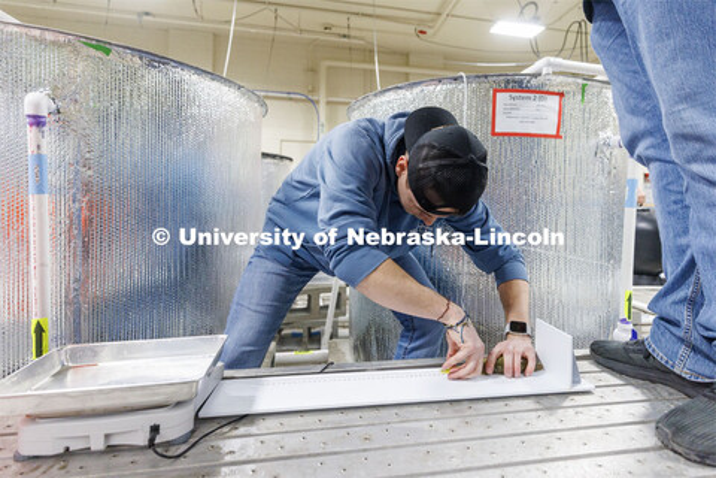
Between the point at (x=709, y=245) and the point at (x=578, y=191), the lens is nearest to the point at (x=709, y=245).
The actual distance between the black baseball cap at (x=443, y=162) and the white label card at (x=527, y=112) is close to 0.63 m.
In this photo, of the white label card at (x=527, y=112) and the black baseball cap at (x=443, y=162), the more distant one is the white label card.
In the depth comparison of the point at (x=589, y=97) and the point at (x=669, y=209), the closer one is the point at (x=669, y=209).
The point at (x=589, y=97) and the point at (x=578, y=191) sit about 0.34 m from each other.
